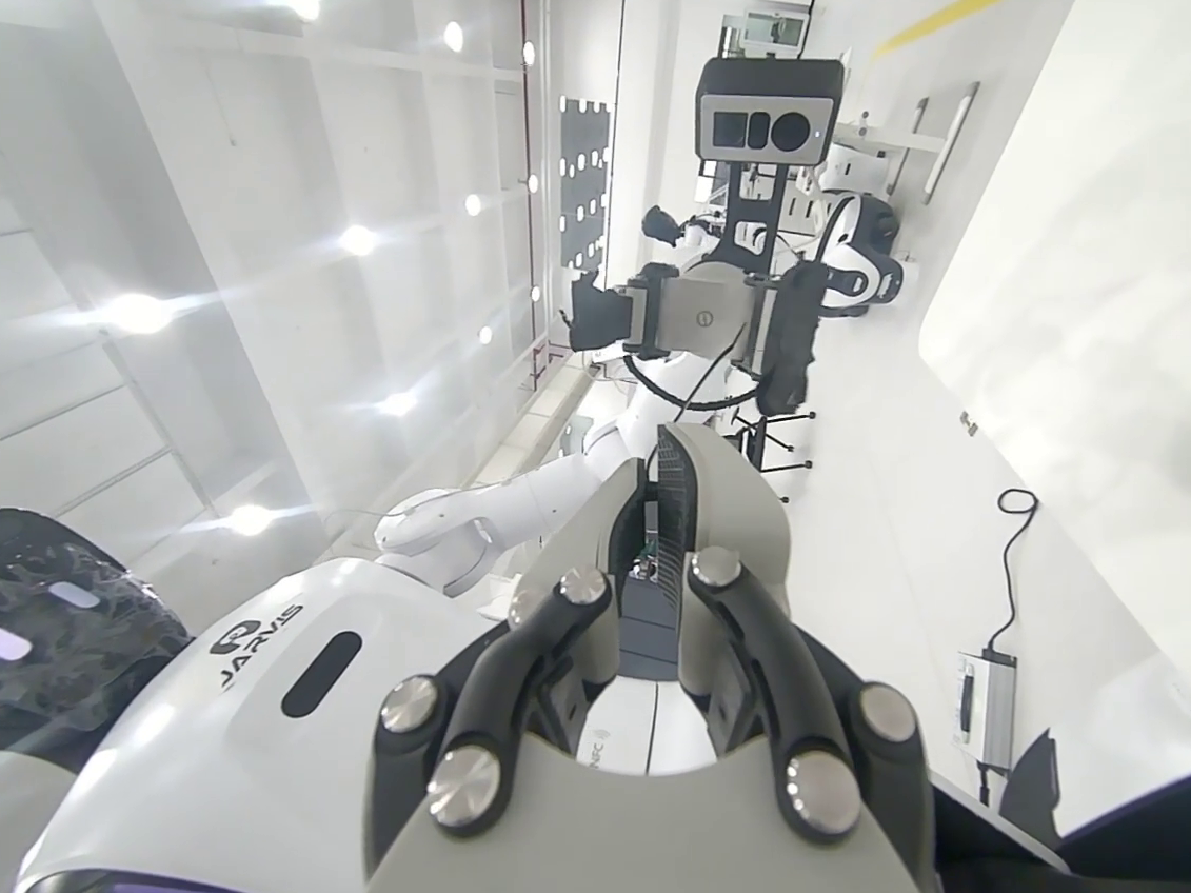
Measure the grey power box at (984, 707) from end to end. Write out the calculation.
Physical span ≈ 24.9 cm
Edges: (982, 764), (986, 659)
Apparent span = √((986 − 982)² + (764 − 659)²) = 105 px
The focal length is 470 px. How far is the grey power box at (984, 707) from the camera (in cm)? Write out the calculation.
Depth = focal length × physical span / apparent span = 470 × 24.9 / 105 = 111.5 cm
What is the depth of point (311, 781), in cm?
32.4
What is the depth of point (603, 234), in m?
6.96
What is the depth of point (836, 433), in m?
2.99
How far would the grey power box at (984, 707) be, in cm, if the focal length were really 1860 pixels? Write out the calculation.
Depth = focal length × physical span / apparent span = 1860 × 24.9 / 105 = 441.1 cm
